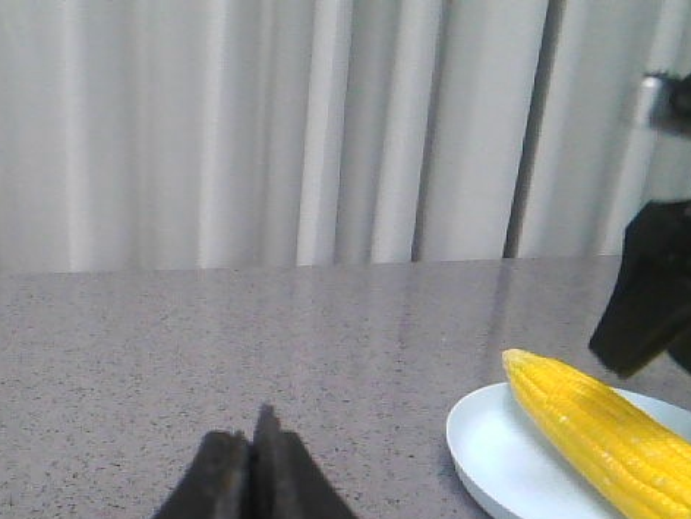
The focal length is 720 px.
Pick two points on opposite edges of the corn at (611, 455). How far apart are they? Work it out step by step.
Real size ≈ 5.0 cm
Edges: (591, 483), (643, 413)
Apparent size = √((643 − 591)² + (483 − 413)²) = 87 px
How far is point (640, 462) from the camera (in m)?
0.371
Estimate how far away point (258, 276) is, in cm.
74.0
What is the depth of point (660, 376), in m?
0.559
